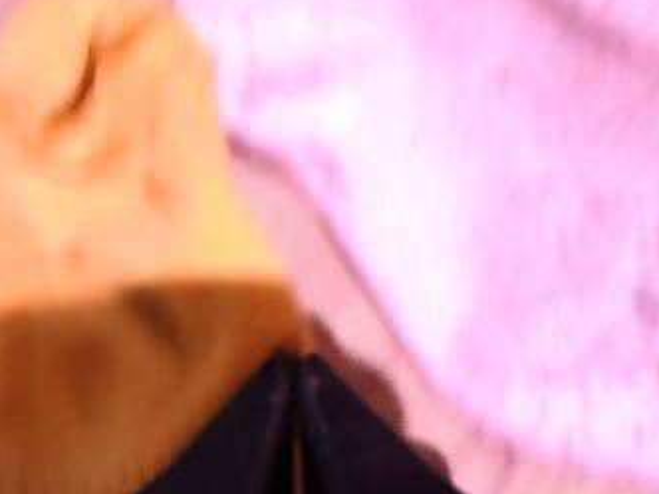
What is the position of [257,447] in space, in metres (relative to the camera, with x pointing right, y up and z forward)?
(-0.008, -0.023, 0.103)

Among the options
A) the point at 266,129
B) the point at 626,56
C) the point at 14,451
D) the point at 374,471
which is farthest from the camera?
the point at 266,129

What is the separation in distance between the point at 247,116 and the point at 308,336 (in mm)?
50

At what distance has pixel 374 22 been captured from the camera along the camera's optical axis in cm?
19.5

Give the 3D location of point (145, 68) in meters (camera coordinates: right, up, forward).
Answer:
(-0.039, 0.038, 0.187)

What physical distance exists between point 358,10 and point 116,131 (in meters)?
0.059

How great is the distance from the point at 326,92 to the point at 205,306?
5.6 centimetres

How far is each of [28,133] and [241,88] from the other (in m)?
0.046

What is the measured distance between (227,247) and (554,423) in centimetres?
6.9

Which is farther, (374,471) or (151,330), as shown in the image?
(151,330)

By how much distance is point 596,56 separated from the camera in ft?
0.570

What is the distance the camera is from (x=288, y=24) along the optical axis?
189 millimetres

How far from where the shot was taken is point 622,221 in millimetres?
166

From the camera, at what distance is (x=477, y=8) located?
0.614ft

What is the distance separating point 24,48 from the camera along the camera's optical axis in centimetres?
18.8

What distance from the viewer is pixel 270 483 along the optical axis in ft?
0.349

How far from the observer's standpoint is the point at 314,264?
18.9 centimetres

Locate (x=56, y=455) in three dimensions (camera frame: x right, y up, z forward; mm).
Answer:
(-46, -35, 150)

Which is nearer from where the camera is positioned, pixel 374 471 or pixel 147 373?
pixel 374 471

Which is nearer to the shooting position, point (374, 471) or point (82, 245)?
point (374, 471)

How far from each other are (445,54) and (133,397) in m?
0.096

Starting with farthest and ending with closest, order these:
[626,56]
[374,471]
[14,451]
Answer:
1. [626,56]
2. [14,451]
3. [374,471]

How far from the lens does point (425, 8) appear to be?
7.59 inches
